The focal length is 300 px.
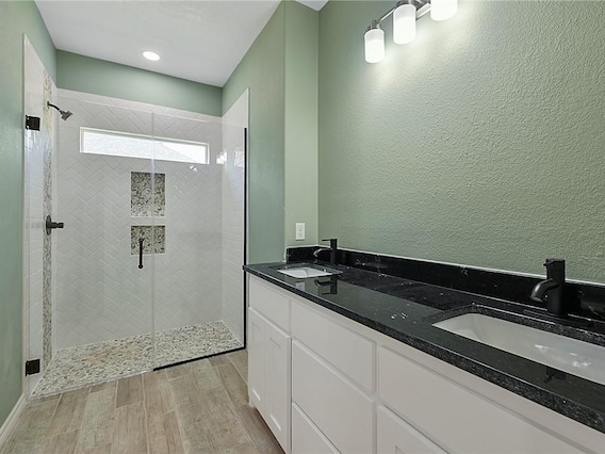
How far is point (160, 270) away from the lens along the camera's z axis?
10.4 feet

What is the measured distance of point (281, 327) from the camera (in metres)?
1.45

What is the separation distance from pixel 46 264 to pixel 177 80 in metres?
2.13

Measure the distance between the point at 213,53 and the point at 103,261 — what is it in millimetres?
2194

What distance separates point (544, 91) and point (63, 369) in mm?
3456

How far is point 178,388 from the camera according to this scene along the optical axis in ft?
7.05

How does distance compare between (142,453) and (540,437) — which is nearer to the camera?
(540,437)

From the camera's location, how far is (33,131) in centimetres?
211

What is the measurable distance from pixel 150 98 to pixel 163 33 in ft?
2.72

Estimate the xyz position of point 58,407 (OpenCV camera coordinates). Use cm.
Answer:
(-152, 113, 195)

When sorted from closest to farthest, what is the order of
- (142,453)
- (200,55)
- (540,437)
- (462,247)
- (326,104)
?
(540,437) < (462,247) < (142,453) < (326,104) < (200,55)

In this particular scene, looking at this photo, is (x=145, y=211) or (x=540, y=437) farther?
(x=145, y=211)

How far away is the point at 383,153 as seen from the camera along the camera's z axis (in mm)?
1634

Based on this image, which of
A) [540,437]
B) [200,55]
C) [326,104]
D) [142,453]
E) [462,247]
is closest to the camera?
[540,437]

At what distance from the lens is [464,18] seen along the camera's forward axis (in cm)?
123

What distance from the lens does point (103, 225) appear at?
295cm

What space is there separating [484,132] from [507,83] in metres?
0.18

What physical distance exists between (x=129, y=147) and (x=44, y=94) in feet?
2.45

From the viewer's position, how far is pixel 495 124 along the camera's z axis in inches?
44.2

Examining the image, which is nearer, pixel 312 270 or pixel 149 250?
pixel 312 270

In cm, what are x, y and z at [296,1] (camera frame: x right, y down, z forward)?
(-4, -157, 211)

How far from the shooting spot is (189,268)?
330 cm

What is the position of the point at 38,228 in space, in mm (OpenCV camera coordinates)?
(-1893, 11, 2256)
